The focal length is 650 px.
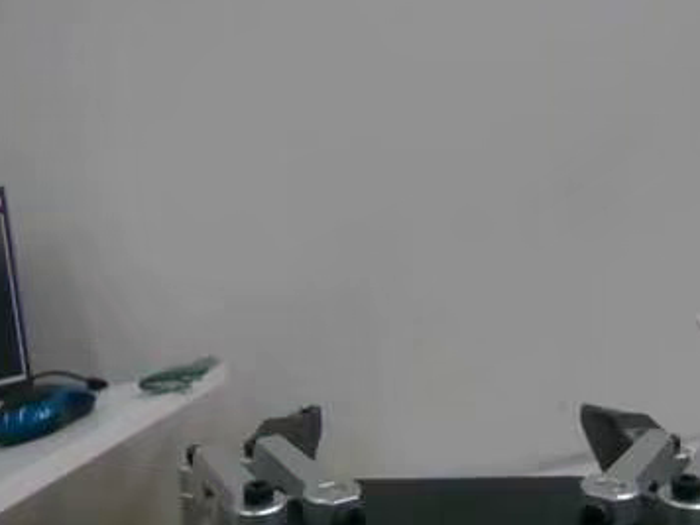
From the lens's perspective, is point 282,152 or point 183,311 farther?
point 183,311

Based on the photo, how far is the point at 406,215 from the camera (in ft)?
2.40

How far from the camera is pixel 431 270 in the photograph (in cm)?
73.1

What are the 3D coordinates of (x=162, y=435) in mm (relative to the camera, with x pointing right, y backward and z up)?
(-235, -846, -219)

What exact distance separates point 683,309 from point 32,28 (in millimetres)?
840

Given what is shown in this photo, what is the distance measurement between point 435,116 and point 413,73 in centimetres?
5.4

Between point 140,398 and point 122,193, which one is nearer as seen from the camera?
point 140,398

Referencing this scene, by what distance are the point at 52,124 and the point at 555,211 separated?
2.048 ft

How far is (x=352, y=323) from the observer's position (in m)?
0.76

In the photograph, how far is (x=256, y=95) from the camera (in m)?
0.77

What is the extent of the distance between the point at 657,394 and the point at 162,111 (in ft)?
2.17

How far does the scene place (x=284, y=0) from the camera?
74.6cm

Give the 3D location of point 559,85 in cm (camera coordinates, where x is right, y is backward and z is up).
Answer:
(22.5, -67.2, 19.0)

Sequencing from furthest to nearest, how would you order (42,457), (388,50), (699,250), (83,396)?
(388,50), (699,250), (83,396), (42,457)

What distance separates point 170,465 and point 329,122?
47.5cm

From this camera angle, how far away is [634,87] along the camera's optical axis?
0.65 metres

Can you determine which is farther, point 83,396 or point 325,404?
point 325,404

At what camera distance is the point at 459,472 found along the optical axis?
2.450ft

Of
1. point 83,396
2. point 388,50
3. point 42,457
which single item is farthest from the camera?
point 388,50

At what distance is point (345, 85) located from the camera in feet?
2.41

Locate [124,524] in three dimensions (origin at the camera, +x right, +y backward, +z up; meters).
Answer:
(-0.291, -0.874, -0.341)

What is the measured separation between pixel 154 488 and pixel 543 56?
0.71 m

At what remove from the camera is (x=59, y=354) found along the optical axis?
87.8cm
